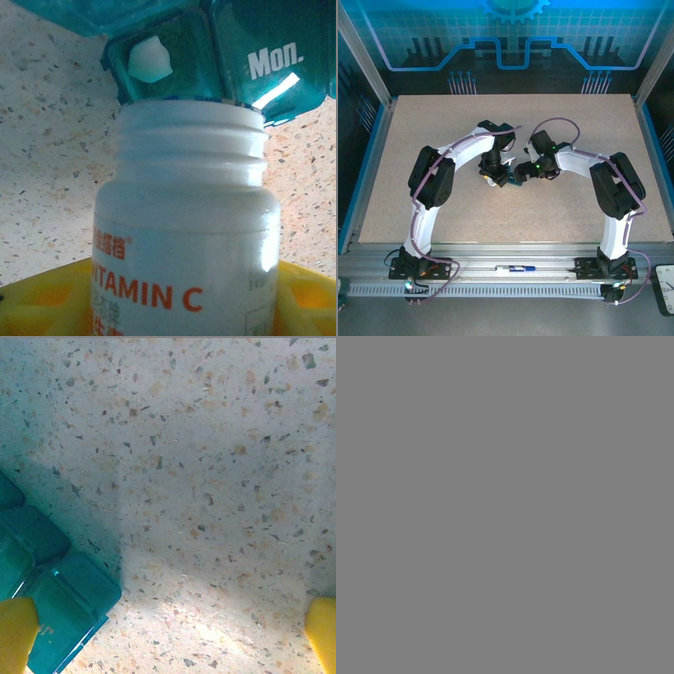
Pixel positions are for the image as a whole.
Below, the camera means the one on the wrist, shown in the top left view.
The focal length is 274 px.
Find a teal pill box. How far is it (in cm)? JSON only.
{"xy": [285, 42], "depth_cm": 7.0}
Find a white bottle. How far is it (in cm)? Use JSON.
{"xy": [187, 231], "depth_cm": 4.6}
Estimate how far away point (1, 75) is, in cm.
8.7
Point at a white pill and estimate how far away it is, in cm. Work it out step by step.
Position in the image: (150, 58)
Edges: (127, 71), (168, 52)
Apparent size = √((168 - 127)² + (71 - 52)²) = 45 px
True size ≈ 1.2 cm
Depth = focal length × true size / apparent size = 274 × 1.2 / 45 = 7.3 cm
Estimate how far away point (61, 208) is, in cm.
12.0
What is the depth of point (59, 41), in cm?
8.4
